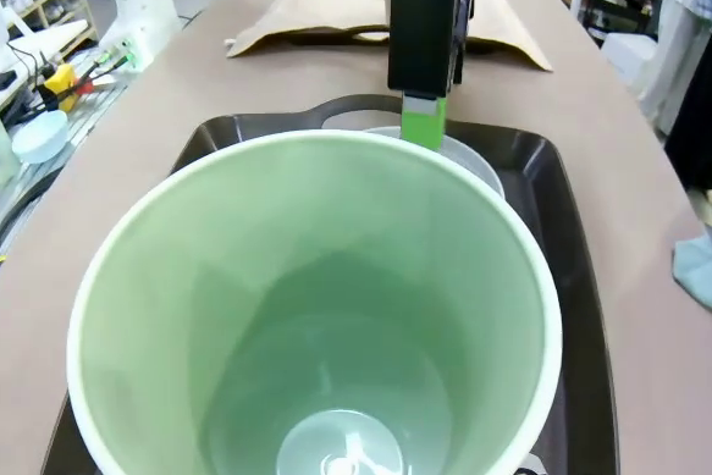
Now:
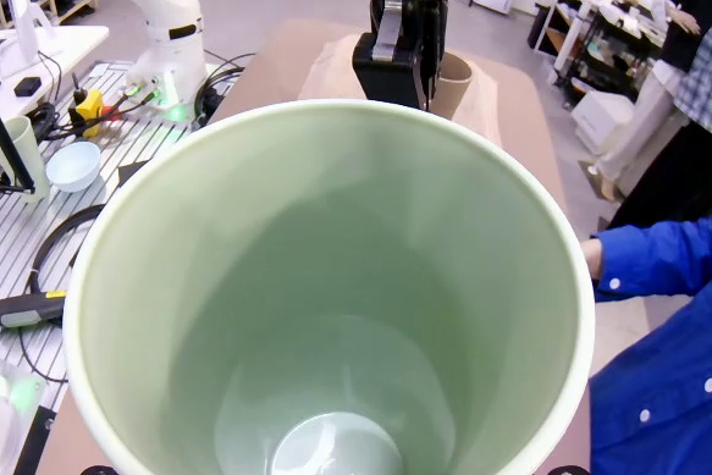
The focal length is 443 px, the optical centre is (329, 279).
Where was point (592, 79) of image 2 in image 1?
[609, 28]
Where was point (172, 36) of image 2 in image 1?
out of view
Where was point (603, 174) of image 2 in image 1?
[643, 112]
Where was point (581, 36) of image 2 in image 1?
out of view
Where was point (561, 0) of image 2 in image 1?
out of view
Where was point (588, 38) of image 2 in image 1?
out of view
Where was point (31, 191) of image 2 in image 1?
out of view
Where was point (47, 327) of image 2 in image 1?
out of view
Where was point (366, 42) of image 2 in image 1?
out of view
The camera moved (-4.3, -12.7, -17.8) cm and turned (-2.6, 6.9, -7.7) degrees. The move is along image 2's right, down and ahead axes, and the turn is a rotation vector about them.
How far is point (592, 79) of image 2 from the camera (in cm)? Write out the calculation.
Same point in image 1: (609, 28)
Lens distortion: too large to triangulate
Depth by eye ≈ 248.8 cm
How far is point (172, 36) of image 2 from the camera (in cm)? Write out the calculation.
Same point in image 1: out of view, so can't triangulate
Depth by eye ≈ 74.8 cm
